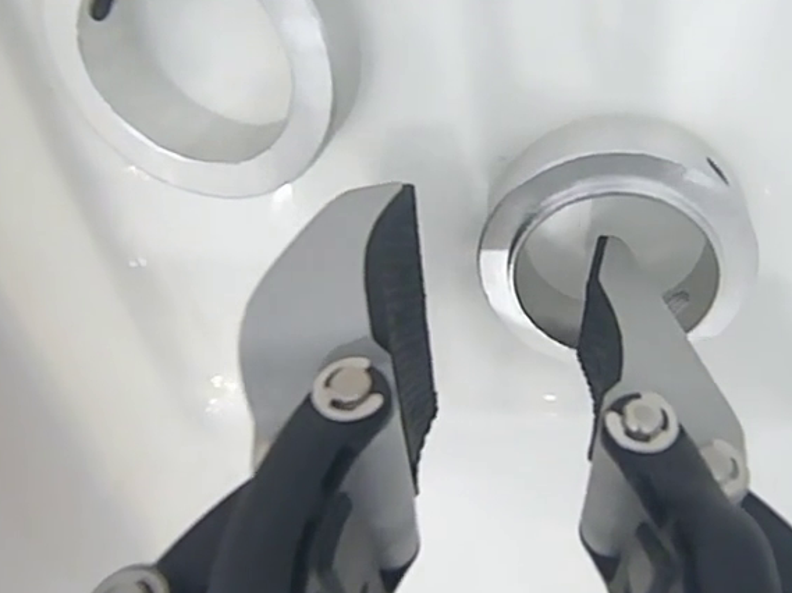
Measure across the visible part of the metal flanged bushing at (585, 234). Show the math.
Real size ≈ 4.7 cm
Edge pixels: (479, 247), (750, 215)
Size in the image = √((750 − 479)² + (247 − 215)²) = 273 px
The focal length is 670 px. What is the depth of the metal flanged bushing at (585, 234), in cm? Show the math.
Distance = focal length × real size / size in the image = 670 × 4.7 / 273 = 11.5 cm
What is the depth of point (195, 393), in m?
0.18
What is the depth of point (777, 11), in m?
0.10
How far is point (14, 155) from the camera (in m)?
0.14
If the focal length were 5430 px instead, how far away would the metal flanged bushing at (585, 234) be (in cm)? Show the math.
Distance = focal length × real size / size in the image = 5430 × 4.7 / 273 = 93.5 cm
